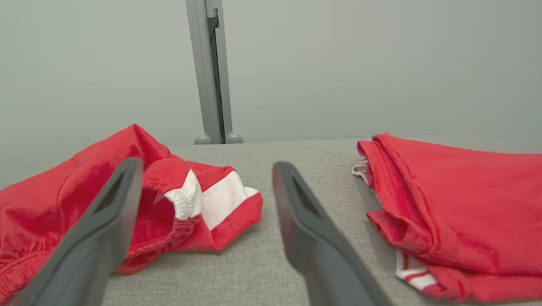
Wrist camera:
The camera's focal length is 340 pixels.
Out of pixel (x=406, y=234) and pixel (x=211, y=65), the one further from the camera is pixel (x=211, y=65).
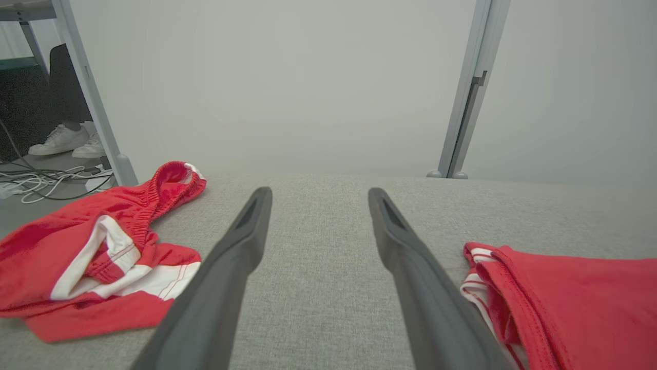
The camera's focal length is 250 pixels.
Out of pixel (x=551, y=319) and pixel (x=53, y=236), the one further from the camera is pixel (x=53, y=236).
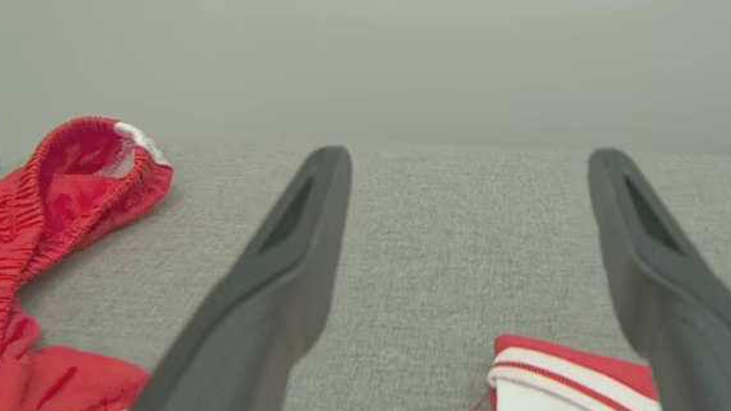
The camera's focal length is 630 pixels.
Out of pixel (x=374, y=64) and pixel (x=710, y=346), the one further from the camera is pixel (x=374, y=64).
